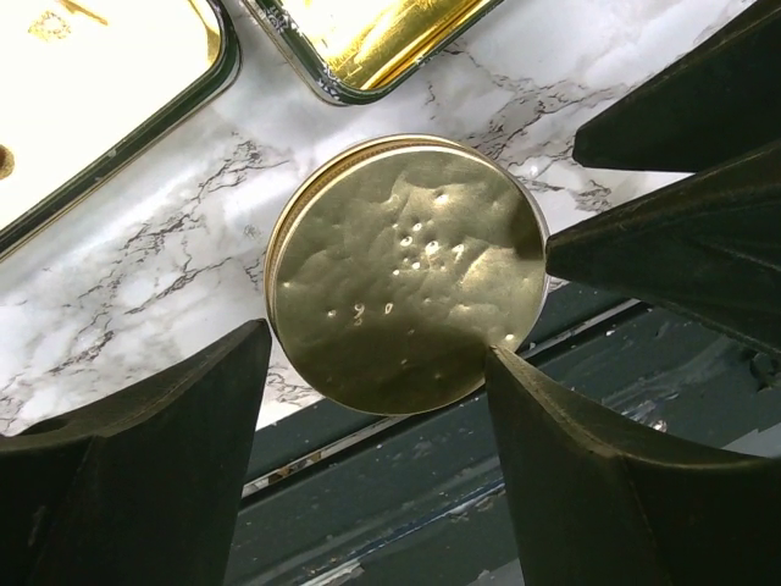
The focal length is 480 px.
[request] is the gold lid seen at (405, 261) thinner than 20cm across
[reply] yes
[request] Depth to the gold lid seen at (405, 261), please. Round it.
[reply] approx. 0.13m
